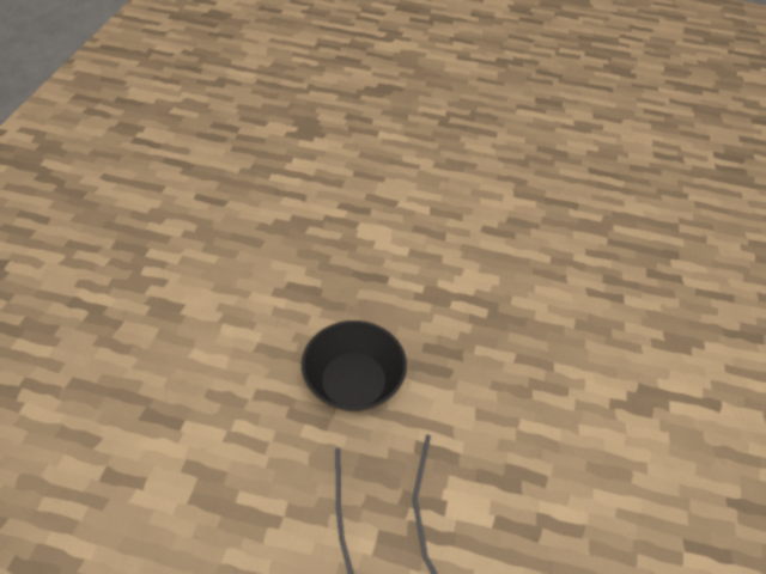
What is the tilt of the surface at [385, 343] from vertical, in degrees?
27°.
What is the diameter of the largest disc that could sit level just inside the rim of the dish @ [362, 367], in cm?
6.1 cm.
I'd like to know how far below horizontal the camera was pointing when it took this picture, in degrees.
51°.
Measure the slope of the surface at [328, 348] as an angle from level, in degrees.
61°.
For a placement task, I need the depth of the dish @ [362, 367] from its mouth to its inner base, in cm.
2.0 cm.
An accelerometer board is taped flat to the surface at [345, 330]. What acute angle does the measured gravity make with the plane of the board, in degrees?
26°.
